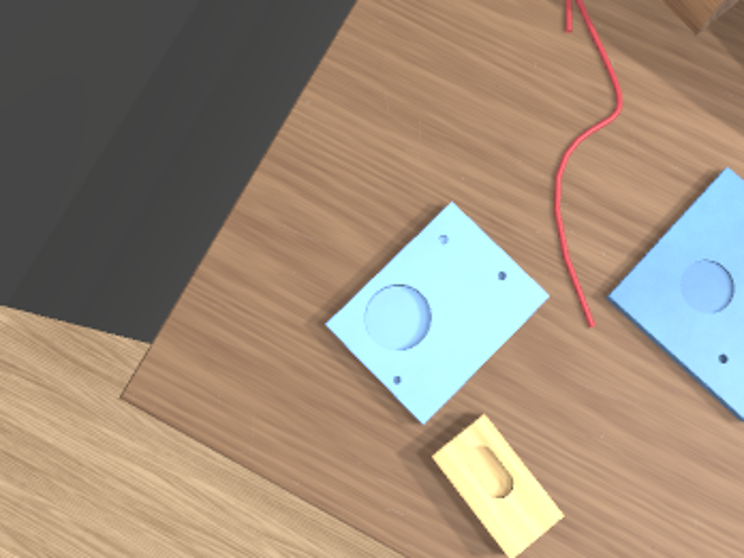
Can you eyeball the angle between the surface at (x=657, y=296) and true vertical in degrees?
90 deg
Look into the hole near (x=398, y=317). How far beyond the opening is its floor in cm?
0.8 centimetres
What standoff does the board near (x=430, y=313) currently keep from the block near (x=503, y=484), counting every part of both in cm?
1.7 centimetres
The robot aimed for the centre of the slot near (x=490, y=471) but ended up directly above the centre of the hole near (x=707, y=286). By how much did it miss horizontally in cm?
17.8 centimetres
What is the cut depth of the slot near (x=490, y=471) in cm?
0.9 centimetres
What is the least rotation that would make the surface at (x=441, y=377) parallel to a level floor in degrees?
0 deg
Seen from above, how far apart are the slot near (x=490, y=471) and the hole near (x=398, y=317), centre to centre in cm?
10.7 centimetres
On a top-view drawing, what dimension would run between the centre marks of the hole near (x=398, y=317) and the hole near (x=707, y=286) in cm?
19.5 centimetres
